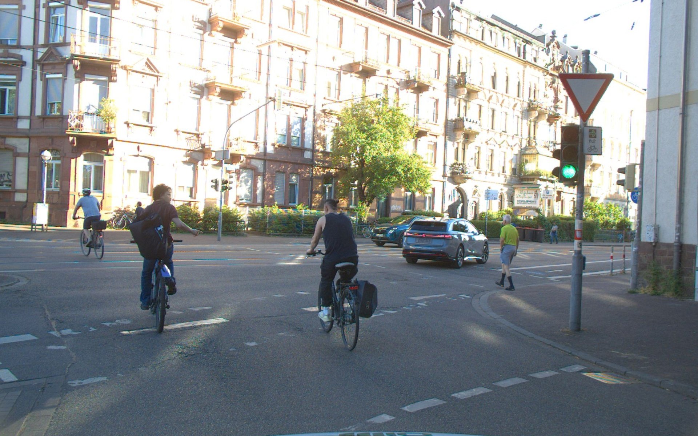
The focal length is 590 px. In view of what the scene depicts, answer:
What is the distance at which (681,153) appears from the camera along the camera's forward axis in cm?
1233

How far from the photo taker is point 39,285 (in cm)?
993

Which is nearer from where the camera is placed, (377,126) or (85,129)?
(85,129)

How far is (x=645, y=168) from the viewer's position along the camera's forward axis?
43.5 feet

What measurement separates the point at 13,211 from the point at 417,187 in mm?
24761

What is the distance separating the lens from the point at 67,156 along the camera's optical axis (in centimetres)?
3019

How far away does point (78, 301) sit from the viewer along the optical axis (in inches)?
344

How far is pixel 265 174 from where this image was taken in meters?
37.4

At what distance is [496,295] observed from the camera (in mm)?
13091

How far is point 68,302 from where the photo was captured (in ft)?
29.0

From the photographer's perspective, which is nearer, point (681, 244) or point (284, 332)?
point (284, 332)

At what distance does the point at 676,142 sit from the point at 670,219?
1.57 meters

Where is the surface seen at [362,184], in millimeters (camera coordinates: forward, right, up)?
(37759, 496, 1830)

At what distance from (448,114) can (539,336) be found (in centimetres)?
4347

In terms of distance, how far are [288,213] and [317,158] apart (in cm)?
795

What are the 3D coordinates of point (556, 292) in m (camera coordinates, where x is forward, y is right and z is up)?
(13.43, 4.61, -1.70)

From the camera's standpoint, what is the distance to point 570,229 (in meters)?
53.4

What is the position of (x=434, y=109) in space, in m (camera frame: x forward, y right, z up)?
(49.89, 6.78, 8.55)

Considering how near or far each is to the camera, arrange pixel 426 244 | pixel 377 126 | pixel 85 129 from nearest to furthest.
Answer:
pixel 426 244 → pixel 85 129 → pixel 377 126

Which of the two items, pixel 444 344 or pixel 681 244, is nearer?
pixel 444 344

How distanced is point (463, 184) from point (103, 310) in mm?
46204

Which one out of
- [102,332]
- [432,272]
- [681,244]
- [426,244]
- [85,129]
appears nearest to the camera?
[102,332]

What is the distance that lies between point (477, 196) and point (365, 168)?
61.3 feet
